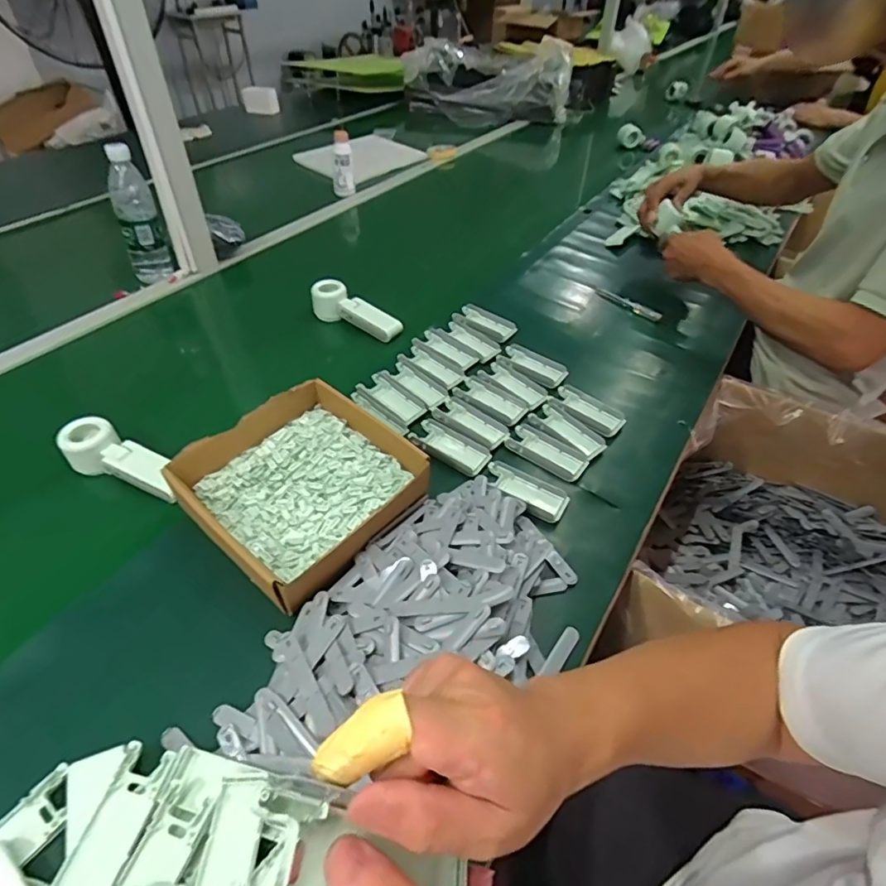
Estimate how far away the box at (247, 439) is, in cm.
58.3
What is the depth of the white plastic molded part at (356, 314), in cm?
86.1
